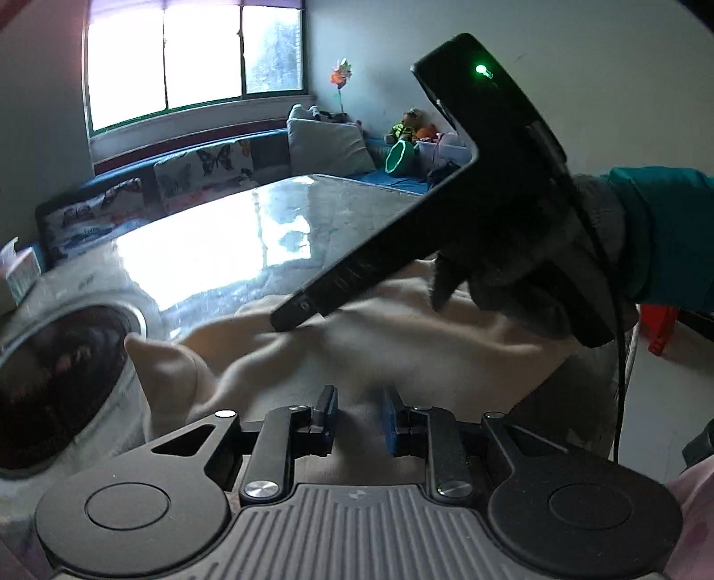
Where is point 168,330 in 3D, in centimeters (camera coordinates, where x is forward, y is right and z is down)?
(25.4, -16.4, 1.5)

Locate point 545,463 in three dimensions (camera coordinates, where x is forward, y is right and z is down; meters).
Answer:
(0.061, 0.043, 0.034)

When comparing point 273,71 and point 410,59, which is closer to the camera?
point 410,59

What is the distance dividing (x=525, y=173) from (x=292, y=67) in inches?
133.33

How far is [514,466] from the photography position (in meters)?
0.063

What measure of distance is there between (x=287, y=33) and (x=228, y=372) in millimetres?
3454

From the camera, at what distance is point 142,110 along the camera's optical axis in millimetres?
1824

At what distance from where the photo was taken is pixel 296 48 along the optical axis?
7.901 ft

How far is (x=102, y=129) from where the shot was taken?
165.4 centimetres

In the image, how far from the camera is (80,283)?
34.4cm

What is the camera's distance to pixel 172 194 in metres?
1.543

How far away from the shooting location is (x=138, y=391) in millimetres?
197

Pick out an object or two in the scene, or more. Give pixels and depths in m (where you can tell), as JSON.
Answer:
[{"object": "cream garment", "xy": [357, 348], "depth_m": 0.193}, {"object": "teal sleeve", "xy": [660, 237]}]

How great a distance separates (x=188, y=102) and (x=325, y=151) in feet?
4.393

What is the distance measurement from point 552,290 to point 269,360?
0.518ft

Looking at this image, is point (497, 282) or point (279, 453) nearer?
point (279, 453)

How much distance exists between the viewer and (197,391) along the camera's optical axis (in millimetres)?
166

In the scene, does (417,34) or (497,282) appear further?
(417,34)
